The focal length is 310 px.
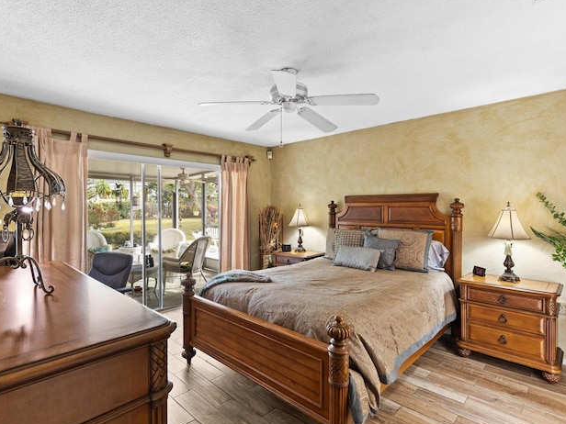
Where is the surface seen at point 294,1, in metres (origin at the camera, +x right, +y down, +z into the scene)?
(0.06, -1.18, 1.72)

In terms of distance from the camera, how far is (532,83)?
9.29ft

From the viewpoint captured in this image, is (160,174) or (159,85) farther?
(160,174)

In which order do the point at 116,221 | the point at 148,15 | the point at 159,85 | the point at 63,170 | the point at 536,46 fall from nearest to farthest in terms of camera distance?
1. the point at 148,15
2. the point at 536,46
3. the point at 159,85
4. the point at 63,170
5. the point at 116,221

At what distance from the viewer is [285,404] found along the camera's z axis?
7.78 feet

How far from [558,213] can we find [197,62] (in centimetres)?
356

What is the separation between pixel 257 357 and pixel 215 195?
3.14 meters

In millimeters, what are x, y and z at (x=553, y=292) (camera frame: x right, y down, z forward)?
(2279, 677, 2629)

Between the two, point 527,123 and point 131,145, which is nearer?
point 527,123

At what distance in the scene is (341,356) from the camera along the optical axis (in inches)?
68.6

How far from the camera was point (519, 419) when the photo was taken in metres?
2.17

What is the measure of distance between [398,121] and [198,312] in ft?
10.9

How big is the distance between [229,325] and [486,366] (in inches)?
95.1

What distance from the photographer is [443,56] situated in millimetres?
2330

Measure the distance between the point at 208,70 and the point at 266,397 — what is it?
8.78 ft

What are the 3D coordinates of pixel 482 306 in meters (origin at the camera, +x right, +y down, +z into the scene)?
(1.91, 0.91, 2.98)

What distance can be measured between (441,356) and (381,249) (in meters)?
1.19

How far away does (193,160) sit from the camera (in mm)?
4674

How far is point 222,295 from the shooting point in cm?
272

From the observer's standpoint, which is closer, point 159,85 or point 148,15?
point 148,15

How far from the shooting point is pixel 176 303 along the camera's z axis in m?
4.62

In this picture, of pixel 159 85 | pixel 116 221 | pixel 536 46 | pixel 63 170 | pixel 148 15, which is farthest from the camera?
pixel 116 221

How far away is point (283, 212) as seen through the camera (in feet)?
18.2
